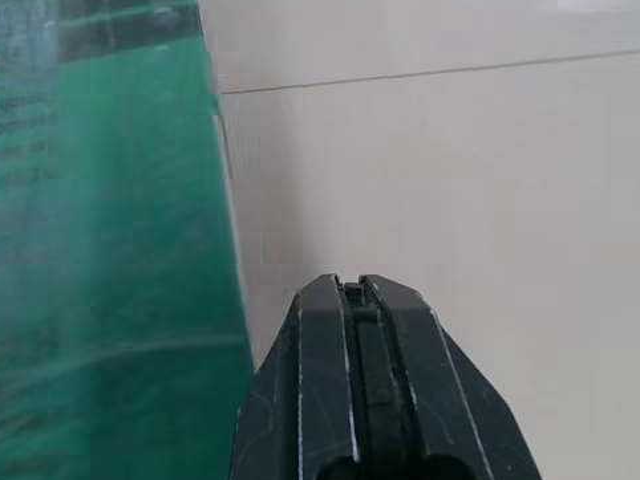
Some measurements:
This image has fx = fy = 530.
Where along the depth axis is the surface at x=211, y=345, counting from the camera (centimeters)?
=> Around 9.5 cm.
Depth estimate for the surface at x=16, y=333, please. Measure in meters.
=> About 0.095 m from the camera.
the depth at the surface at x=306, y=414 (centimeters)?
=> It's about 6.0 cm away.
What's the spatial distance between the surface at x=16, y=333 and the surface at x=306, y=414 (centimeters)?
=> About 6.6 cm.
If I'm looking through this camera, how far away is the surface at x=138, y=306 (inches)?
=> Somewhere near 3.9 in.
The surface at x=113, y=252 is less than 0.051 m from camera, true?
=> No
